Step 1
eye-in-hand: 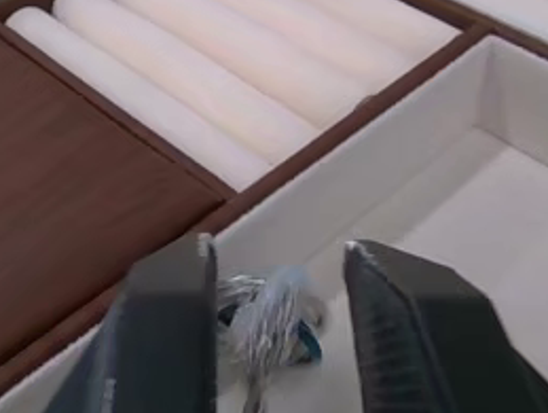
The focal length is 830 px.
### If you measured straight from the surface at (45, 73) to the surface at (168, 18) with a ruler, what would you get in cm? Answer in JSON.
{"value_cm": 3.2}

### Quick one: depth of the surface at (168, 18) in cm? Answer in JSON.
{"value_cm": 17.5}

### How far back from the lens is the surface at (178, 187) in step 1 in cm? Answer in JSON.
{"value_cm": 13.2}

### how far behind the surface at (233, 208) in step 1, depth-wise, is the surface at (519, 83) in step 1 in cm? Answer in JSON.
{"value_cm": 4.4}

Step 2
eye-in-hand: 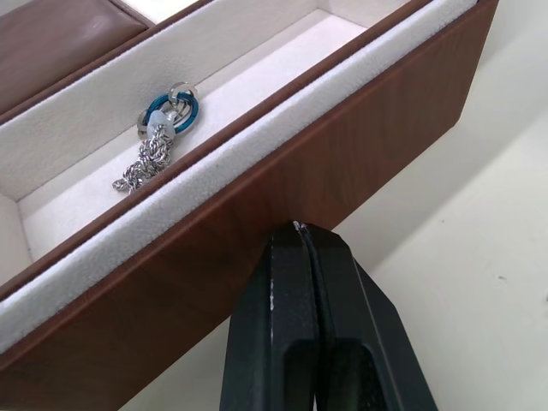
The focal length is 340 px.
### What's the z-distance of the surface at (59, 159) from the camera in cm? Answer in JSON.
{"value_cm": 17.4}

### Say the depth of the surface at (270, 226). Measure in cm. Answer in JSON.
{"value_cm": 9.7}

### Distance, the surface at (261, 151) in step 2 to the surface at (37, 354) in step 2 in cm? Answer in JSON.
{"value_cm": 7.0}

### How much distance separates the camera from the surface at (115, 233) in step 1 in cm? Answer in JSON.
{"value_cm": 12.5}

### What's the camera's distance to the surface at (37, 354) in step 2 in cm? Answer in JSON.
{"value_cm": 7.6}

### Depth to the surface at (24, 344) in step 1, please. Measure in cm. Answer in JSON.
{"value_cm": 11.2}

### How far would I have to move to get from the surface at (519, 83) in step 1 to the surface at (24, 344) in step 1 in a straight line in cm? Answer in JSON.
{"value_cm": 11.7}

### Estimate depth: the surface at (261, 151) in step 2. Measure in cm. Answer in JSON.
{"value_cm": 8.3}

